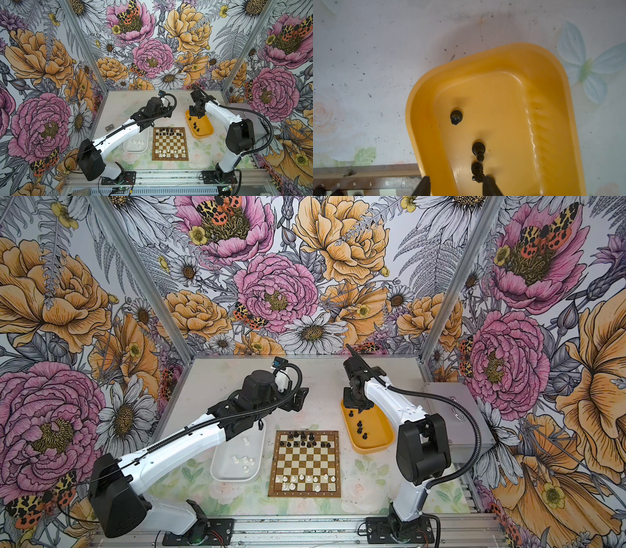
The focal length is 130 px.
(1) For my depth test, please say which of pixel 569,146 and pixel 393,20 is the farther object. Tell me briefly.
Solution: Looks like pixel 393,20.
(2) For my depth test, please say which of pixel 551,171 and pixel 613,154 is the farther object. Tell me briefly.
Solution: Looks like pixel 613,154.
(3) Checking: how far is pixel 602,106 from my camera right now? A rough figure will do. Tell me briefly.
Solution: Depth: 213 mm.
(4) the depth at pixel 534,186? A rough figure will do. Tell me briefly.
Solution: Approximately 211 mm.
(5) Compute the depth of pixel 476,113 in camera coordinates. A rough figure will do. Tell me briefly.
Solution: Its depth is about 196 mm.
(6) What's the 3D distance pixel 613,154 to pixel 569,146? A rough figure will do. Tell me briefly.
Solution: About 139 mm.
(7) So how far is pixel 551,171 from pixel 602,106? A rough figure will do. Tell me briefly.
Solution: They're about 118 mm apart.
